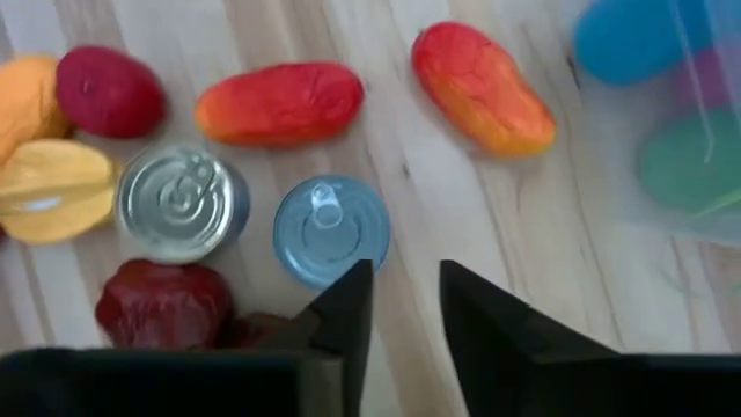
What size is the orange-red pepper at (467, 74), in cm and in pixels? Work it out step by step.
Real size ≈ 11.7 cm
Opposite edges: (427, 29), (539, 153)
Apparent size = sqrt((539 - 427)^2 + (153 - 29)^2) = 167 px
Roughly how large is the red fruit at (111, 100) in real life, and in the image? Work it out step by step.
Real size ≈ 5.9 cm
Opposite edges: (111, 50), (111, 137)
Apparent size = 137 - 50 = 87 px
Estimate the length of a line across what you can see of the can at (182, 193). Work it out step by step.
Real size ≈ 8.2 cm
Opposite edges: (182, 146), (182, 262)
Apparent size = 262 - 146 = 116 px
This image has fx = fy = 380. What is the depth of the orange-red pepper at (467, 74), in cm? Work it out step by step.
Distance from the camera = focal length * real size / apparent size = 380 * 11.7 / 167 = 26.6 cm
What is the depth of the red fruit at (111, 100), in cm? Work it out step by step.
Distance from the camera = focal length * real size / apparent size = 380 * 5.9 / 87 = 25.8 cm
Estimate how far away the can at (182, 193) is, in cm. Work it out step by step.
Distance from the camera = focal length * real size / apparent size = 380 * 8.2 / 116 = 26.9 cm
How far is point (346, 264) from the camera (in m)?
0.272
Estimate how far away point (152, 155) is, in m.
0.266
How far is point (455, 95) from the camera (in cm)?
25.8
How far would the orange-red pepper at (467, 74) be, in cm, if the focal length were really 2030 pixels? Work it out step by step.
Distance from the camera = focal length * real size / apparent size = 2030 * 11.7 / 167 = 142.2 cm
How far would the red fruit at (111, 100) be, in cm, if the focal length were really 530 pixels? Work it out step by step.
Distance from the camera = focal length * real size / apparent size = 530 * 5.9 / 87 = 35.9 cm
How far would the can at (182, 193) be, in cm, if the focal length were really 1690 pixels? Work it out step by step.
Distance from the camera = focal length * real size / apparent size = 1690 * 8.2 / 116 = 119.5 cm
